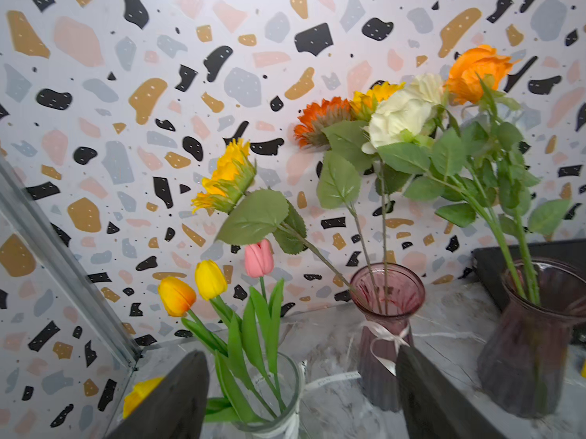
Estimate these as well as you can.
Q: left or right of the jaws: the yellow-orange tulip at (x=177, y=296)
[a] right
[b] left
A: b
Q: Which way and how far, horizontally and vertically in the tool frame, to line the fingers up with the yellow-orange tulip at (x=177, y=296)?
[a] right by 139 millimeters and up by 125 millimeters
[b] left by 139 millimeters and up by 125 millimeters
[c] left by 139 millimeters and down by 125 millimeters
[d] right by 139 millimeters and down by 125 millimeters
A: c
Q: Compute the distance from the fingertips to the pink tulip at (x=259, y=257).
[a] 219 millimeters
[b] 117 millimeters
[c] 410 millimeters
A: a
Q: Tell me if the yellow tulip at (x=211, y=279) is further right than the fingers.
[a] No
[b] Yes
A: a
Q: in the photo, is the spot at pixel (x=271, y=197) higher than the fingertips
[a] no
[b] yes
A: b
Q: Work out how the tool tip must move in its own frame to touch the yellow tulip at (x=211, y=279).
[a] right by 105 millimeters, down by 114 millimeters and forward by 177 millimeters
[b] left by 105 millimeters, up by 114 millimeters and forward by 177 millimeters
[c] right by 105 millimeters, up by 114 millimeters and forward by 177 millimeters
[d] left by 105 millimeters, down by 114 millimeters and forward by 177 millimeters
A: d
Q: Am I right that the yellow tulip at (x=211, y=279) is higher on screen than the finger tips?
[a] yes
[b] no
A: a
